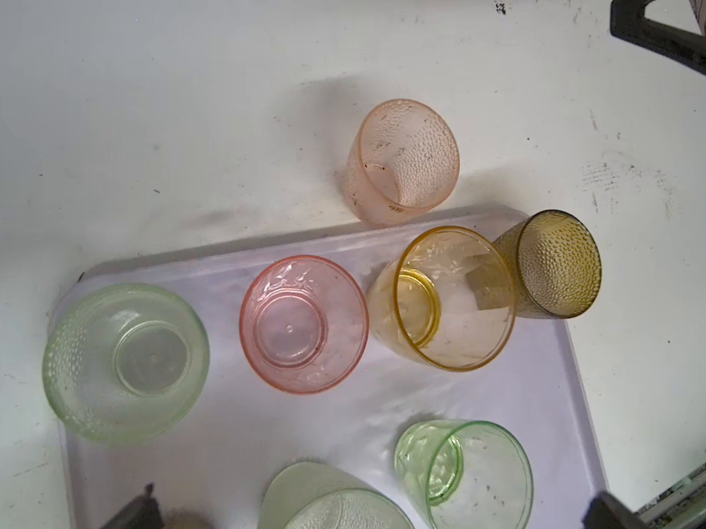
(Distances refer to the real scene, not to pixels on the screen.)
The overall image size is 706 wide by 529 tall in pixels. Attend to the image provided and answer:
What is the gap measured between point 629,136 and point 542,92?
113mm

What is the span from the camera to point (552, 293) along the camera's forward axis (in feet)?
0.969

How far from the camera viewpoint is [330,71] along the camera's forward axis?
37.0 centimetres

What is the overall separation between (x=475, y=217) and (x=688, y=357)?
267mm

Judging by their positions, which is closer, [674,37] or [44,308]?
[674,37]

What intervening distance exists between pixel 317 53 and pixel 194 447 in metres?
0.300

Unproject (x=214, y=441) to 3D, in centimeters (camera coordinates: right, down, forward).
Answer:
(-9.2, 11.1, 29.5)

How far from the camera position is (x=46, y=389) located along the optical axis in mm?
208

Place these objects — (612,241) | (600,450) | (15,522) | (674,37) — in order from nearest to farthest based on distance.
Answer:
(674,37) < (15,522) < (600,450) < (612,241)

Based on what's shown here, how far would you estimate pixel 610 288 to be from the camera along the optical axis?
412 millimetres

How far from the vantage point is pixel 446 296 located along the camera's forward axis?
0.342m

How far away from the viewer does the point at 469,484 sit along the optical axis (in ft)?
1.045

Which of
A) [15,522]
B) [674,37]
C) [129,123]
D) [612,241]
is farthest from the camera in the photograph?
[612,241]

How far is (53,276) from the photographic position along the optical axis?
29.0 centimetres

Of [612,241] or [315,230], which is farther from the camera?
[612,241]

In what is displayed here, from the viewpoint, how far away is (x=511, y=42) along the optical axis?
16.99 inches

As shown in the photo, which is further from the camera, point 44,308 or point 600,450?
point 600,450

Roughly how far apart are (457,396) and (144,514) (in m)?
0.292

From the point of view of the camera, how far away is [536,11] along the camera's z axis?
0.448m

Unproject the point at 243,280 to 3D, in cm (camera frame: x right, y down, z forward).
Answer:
(-7.8, 1.1, 31.7)

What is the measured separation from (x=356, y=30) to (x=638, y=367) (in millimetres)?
393

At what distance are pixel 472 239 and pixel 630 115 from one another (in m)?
0.322

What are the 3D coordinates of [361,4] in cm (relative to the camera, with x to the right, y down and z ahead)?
(0.9, -21.8, 39.1)
